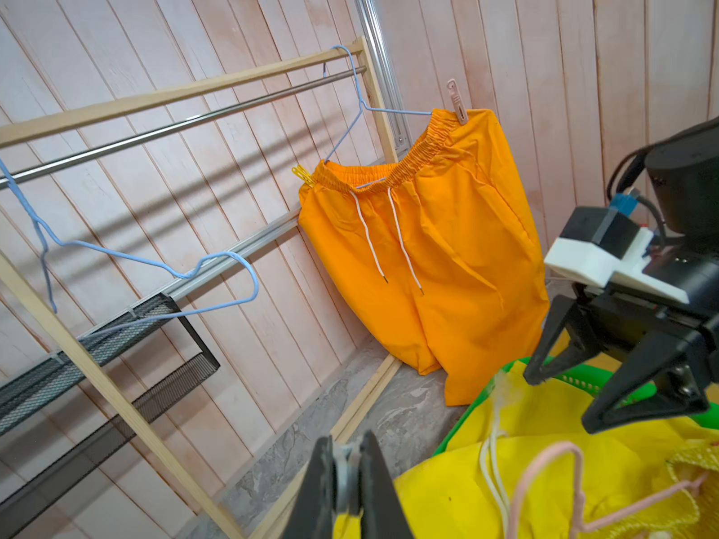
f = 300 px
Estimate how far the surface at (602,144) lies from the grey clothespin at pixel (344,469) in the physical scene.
802 millimetres
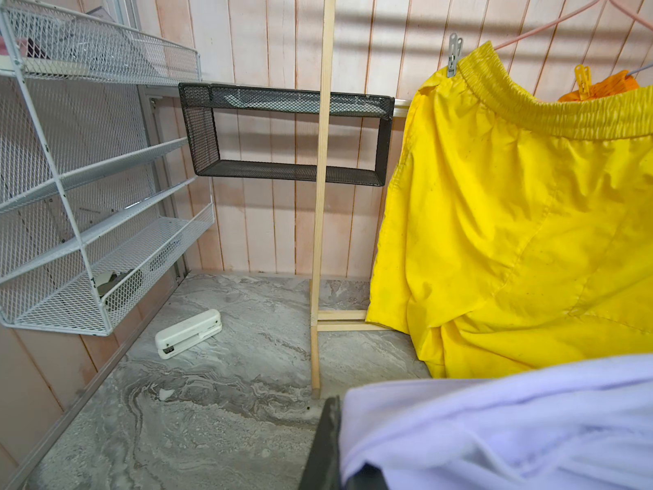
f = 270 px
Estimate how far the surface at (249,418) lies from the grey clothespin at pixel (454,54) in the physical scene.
589 millimetres
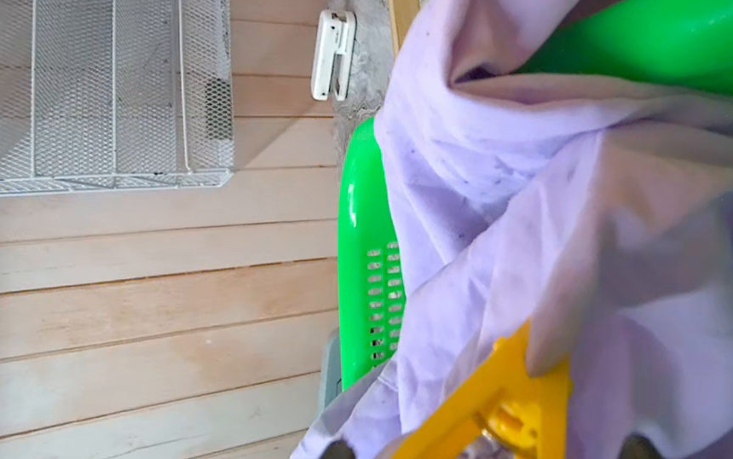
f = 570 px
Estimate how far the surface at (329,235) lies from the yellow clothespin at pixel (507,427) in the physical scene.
731 millimetres
